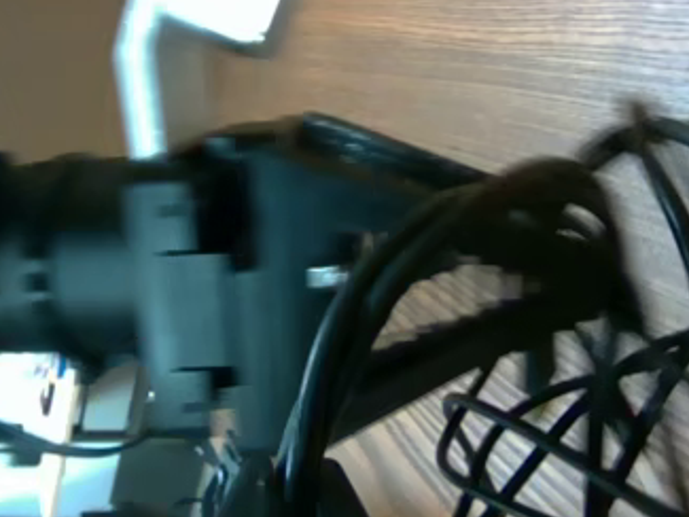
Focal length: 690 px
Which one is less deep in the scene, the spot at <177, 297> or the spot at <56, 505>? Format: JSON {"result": "spot at <177, 297>"}
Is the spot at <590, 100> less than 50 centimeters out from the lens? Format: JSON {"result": true}
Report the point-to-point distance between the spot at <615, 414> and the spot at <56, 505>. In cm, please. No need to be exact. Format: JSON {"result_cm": 224}
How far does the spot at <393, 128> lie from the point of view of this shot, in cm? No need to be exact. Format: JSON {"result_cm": 46}
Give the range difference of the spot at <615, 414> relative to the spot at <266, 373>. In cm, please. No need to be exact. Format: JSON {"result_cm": 15}
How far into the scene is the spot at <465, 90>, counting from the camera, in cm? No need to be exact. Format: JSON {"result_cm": 40}
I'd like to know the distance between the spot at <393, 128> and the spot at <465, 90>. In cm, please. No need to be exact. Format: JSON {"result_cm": 7}
